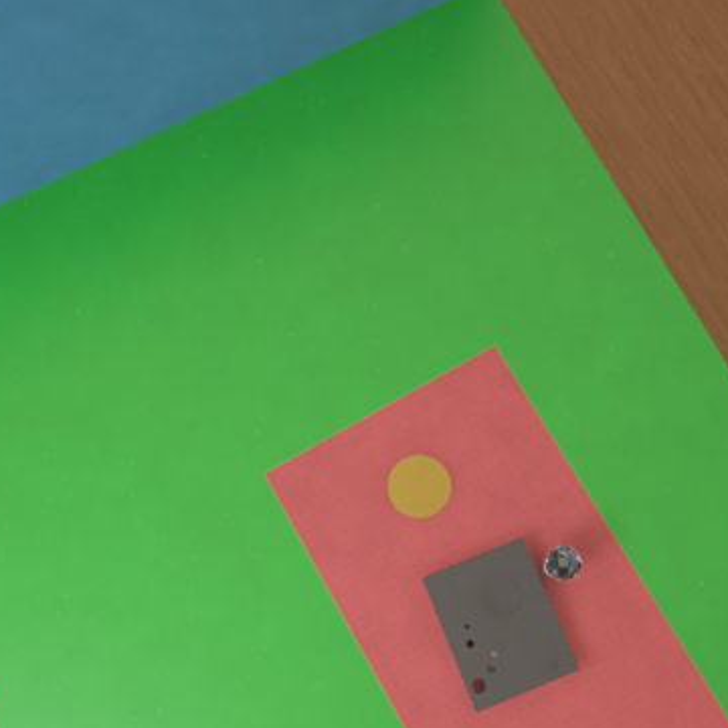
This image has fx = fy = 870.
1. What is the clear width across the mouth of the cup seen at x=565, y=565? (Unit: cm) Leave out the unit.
4.3
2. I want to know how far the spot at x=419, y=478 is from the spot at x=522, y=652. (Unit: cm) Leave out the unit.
27.1
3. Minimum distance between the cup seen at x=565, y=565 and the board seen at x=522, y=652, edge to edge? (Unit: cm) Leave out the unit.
1.1
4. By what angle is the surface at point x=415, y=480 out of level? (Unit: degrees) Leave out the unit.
0
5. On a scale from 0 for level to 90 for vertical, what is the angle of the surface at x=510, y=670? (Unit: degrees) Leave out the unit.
0
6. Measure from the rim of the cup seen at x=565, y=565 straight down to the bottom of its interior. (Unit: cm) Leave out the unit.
4.3
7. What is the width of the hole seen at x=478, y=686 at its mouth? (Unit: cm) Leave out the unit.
1.9
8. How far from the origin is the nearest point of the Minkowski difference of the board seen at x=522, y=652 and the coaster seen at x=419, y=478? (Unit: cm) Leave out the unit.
7.4
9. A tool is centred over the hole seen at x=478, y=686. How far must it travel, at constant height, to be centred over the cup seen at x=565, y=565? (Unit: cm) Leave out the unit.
19.3
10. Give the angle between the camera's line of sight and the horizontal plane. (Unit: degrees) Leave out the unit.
73
